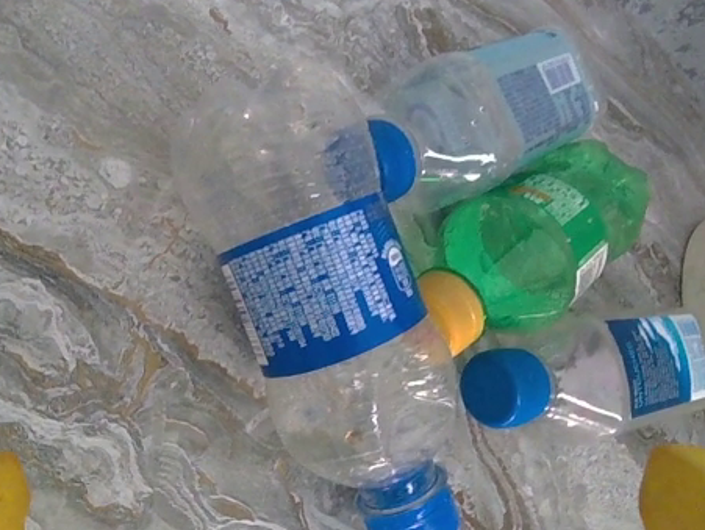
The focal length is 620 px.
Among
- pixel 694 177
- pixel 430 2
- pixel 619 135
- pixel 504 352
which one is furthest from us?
pixel 694 177

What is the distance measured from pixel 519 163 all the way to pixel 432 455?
12.3 cm

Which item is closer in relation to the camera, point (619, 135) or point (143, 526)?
point (143, 526)

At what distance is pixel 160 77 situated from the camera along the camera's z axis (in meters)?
0.215

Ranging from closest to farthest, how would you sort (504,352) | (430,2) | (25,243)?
(25,243)
(504,352)
(430,2)

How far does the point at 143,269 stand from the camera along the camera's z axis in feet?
0.638

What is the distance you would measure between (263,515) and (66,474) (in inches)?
2.56

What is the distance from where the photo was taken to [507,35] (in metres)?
0.371

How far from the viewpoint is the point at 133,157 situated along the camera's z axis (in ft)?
0.661

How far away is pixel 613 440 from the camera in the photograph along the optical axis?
0.339 meters

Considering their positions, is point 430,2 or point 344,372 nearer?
point 344,372

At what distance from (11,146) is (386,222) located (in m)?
0.115

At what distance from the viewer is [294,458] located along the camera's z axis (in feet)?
0.636

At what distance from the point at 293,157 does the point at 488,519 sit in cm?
18.2

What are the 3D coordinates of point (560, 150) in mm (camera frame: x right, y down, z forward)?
(100, -55, 299)

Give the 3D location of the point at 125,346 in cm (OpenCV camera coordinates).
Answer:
(-7.0, 2.5, 18.5)

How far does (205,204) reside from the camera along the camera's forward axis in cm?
18.1

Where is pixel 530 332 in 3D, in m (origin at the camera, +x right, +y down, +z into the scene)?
(0.072, 0.027, 0.254)

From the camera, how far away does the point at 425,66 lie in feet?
0.844

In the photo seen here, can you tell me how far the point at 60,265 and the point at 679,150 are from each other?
18.66 inches

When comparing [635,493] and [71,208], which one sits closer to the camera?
[71,208]

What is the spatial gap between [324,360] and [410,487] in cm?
5.6

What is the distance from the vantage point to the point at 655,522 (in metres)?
0.093
